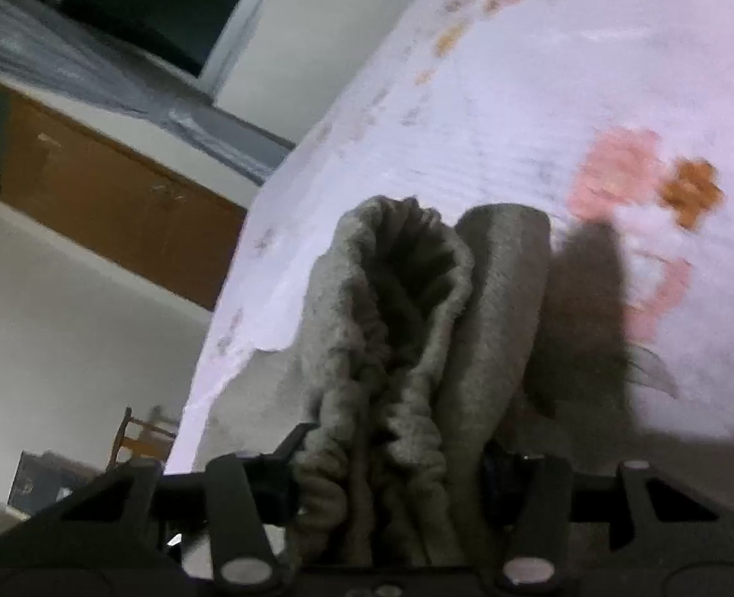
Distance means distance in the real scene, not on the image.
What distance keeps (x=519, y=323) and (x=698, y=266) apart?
0.08 meters

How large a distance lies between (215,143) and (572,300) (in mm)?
1833

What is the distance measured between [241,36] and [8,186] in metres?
1.69

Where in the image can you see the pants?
(402, 334)

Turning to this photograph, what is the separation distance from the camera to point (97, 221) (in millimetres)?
2290

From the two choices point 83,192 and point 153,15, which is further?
point 83,192

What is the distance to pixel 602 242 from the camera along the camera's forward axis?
0.637ft

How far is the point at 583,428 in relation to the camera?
16.2 cm

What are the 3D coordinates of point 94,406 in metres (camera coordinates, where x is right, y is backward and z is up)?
(-1.426, -2.158, -0.538)

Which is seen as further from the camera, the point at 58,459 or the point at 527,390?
the point at 58,459

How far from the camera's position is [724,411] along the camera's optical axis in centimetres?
11.5

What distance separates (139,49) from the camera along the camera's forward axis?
1692 millimetres

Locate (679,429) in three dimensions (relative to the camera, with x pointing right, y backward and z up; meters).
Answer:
(0.101, -0.126, -0.041)

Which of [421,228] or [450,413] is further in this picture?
[421,228]

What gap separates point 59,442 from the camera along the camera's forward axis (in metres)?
1.95

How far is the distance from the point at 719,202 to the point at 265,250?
0.99 metres

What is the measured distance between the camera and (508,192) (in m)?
0.28

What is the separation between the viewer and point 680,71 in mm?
185
